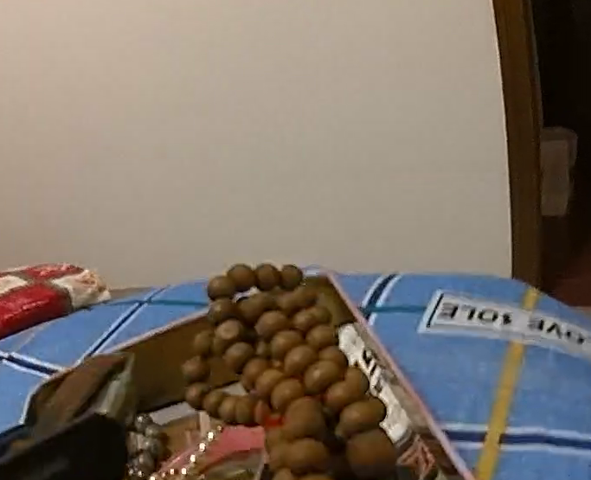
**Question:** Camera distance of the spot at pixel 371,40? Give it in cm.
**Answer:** 113.6

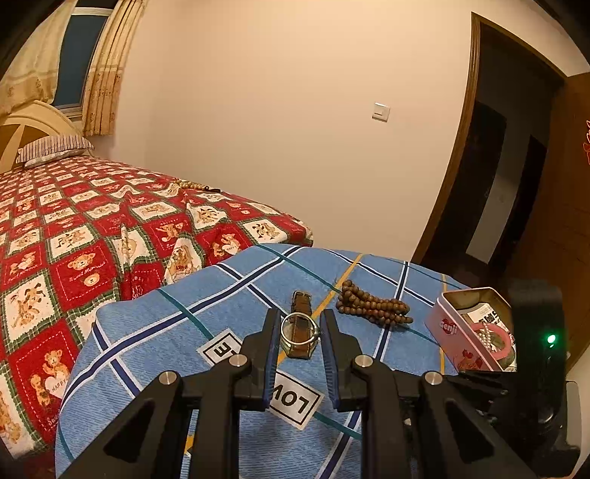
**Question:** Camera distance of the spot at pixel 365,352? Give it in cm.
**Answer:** 20.3

